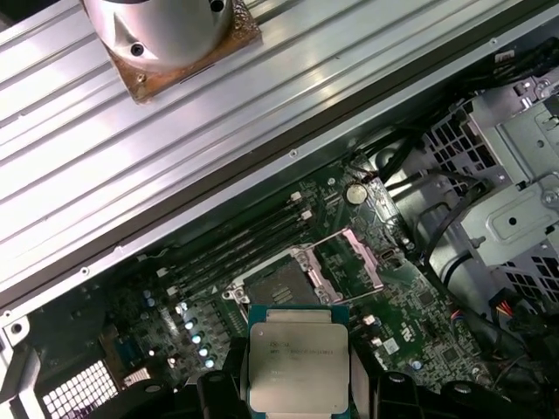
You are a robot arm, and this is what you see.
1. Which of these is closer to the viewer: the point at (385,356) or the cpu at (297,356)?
the cpu at (297,356)
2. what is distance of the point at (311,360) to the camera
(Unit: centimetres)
It's roughly 14.3 cm from the lens.
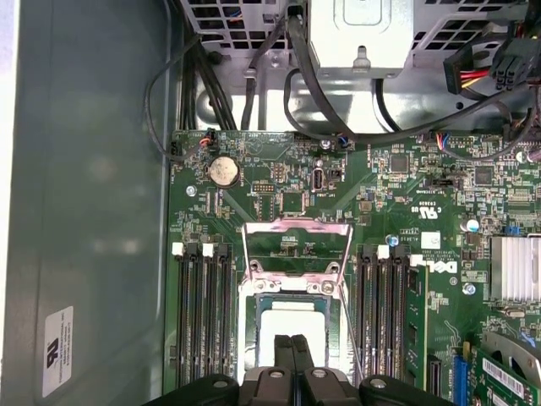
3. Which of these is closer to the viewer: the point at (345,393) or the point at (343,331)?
the point at (345,393)
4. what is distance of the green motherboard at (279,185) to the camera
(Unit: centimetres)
It's roughly 23.7 cm from the lens.
